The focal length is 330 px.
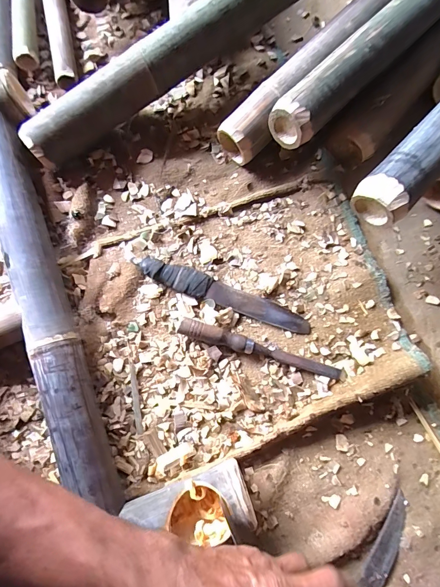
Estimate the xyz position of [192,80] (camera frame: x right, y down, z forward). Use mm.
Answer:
(-47, -354, 554)

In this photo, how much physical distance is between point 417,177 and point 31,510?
0.485 meters

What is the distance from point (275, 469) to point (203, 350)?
7.31 inches

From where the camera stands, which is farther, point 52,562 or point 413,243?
point 413,243

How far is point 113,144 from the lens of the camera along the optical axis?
531mm

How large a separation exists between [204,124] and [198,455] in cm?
50.9

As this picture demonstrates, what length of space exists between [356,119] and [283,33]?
23.5cm

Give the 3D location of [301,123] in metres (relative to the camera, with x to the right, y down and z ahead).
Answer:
(0.105, -0.219, 0.429)

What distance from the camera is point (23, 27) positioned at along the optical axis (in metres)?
0.523

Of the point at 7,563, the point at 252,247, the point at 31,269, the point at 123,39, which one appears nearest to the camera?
the point at 7,563

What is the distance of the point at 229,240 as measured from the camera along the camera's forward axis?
0.509m

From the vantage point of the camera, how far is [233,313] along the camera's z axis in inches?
18.96

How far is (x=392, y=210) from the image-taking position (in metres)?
0.388

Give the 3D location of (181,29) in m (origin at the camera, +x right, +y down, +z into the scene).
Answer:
(-0.053, -0.365, 0.460)

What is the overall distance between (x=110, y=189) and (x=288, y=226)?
28.5 cm

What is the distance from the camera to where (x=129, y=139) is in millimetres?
538

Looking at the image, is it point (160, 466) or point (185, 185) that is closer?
point (160, 466)

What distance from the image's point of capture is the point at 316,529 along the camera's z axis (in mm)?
430

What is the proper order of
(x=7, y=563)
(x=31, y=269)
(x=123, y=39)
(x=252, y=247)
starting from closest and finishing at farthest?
(x=7, y=563) → (x=31, y=269) → (x=252, y=247) → (x=123, y=39)

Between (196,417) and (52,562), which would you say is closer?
(52,562)

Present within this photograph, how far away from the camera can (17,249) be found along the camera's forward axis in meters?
0.440

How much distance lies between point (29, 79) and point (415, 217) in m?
0.667

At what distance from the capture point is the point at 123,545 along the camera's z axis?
0.817 ft
